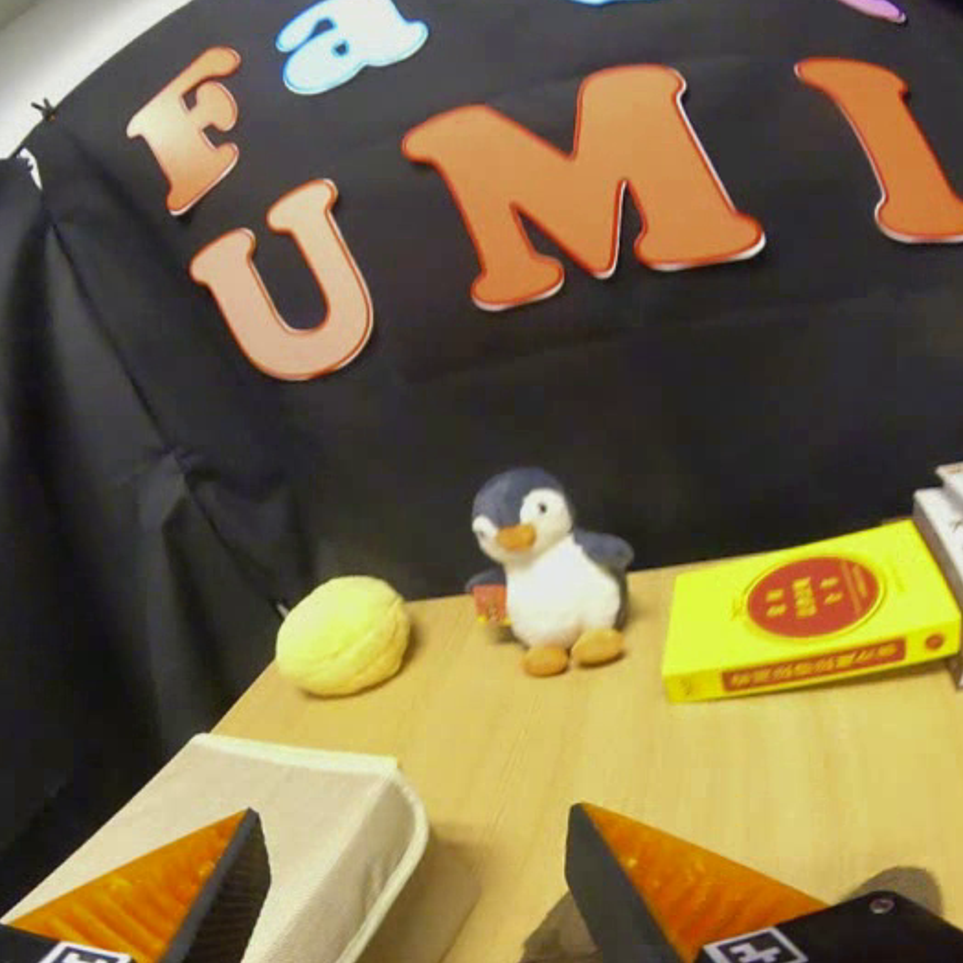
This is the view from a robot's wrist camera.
Input: Does the bumpy yellow ball measure less than 9 centimeters from side to side?
Output: No
Input: How far does the light wood-grain desk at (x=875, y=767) sit from the storage box at (x=326, y=840), in centimetres? Roughly is fine. Digits only.
Output: 38
Input: How much distance lies between the flat yellow book at (x=809, y=605) and the plush penguin at (x=552, y=570), point to point, in centimetres? Roughly is fine. Digits only.
Output: 25
